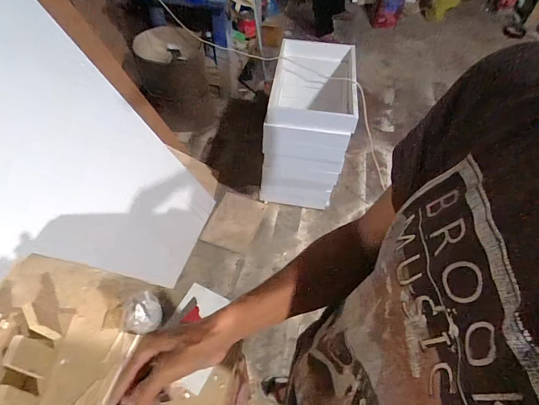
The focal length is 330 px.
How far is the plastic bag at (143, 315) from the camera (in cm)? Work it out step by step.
Edge pixels: (143, 291), (143, 334)
Physical size ≈ 8.8 cm
Size in pixels = 334 − 291 = 43 px
Distance = focal length × physical size ÷ size in pixels = 330 × 8.8 ÷ 43 = 67.5 cm
